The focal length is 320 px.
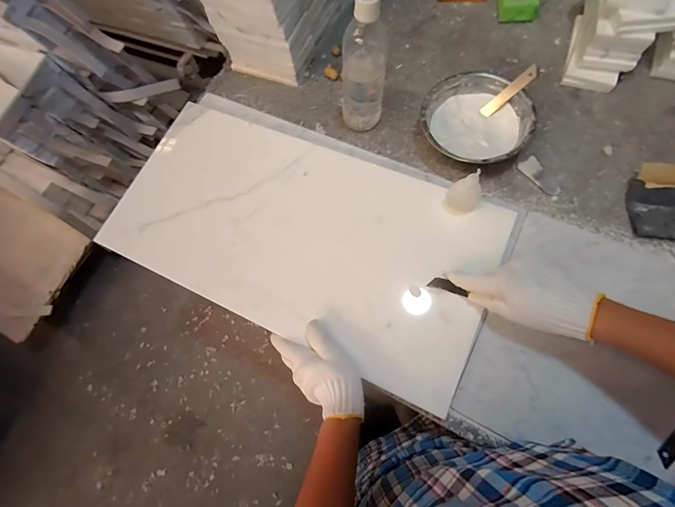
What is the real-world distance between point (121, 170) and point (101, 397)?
916mm

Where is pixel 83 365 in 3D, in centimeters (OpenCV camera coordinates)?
(-107.3, 47.1, 135.1)

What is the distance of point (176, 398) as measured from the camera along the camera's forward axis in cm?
124.1

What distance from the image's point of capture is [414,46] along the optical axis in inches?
24.40

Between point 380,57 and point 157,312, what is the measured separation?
1.357m

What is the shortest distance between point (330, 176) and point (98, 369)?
1.418m

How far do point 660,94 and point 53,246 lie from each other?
1910mm

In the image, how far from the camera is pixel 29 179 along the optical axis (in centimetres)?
126.3

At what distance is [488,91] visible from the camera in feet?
1.735

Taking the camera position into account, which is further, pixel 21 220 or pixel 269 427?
pixel 21 220

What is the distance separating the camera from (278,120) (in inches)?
22.93

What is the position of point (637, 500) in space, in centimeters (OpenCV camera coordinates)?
(16.8, 13.8, 18.0)

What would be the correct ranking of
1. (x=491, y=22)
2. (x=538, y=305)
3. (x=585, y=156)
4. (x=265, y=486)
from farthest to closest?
(x=265, y=486) → (x=491, y=22) → (x=585, y=156) → (x=538, y=305)

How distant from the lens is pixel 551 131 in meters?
0.519

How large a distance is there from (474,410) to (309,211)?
35.8 centimetres

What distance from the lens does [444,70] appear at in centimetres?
58.1

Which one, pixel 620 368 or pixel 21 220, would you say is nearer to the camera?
pixel 620 368

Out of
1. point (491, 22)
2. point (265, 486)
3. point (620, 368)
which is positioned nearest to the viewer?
point (620, 368)

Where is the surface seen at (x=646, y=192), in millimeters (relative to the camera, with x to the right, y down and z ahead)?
(448, -88, 464)

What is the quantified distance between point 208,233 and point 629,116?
2.328 feet

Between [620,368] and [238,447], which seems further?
[238,447]

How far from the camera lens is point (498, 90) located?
0.521 m

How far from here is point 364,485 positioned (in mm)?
450
